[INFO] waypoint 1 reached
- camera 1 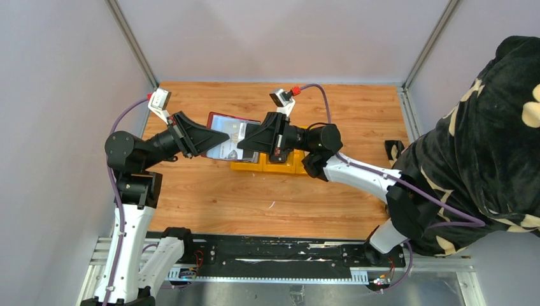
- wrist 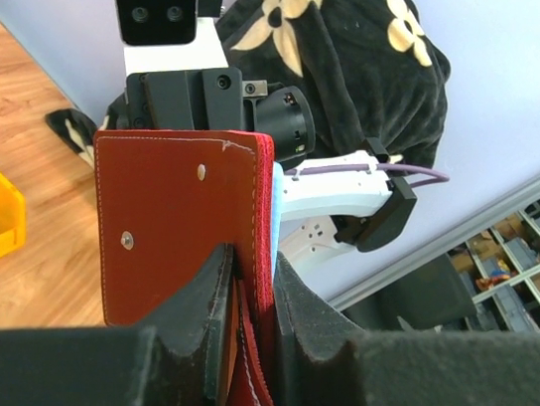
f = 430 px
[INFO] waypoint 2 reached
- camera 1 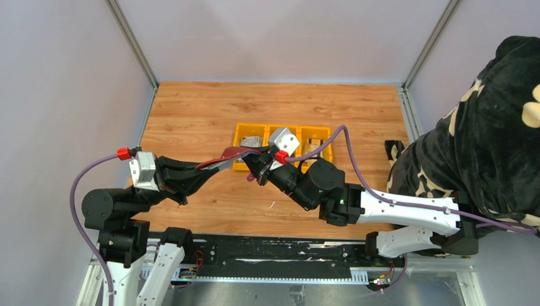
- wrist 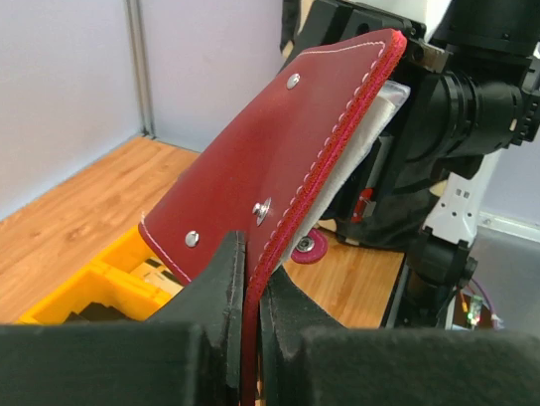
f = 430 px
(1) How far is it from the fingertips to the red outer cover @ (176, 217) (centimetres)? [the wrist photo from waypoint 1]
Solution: 3.0 cm.
